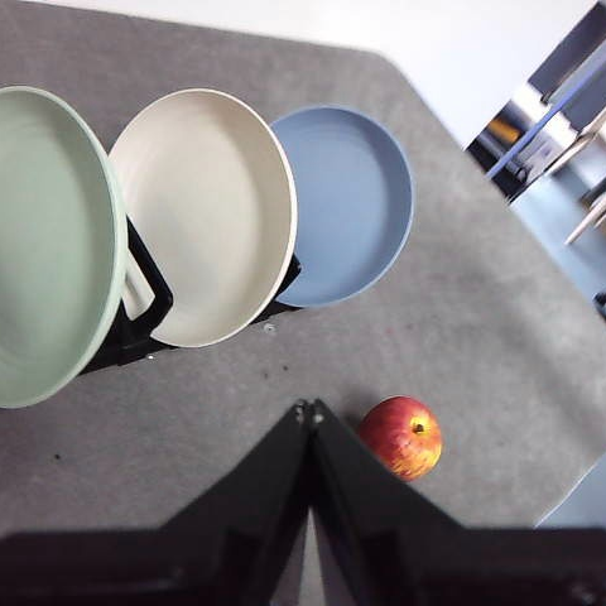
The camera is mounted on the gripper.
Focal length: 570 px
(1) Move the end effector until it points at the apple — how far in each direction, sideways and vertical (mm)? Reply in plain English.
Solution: Correction is 80 mm to the right and 208 mm down.
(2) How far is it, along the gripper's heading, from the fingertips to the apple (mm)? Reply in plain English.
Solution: Approx. 305 mm.
